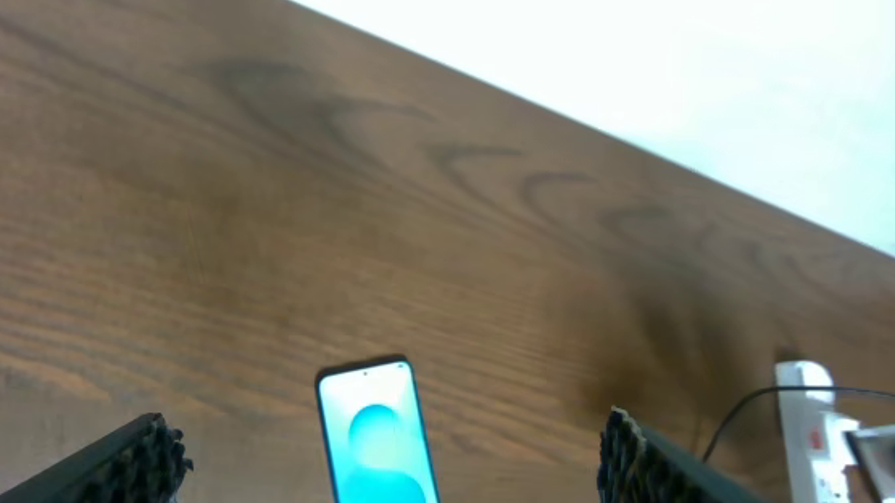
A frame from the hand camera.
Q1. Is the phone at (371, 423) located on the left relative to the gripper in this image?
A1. Yes.

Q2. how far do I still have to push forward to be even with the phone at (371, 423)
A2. That'd be 218 mm.

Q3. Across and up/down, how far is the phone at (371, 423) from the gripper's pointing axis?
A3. You'd move 17 mm left and 197 mm down.

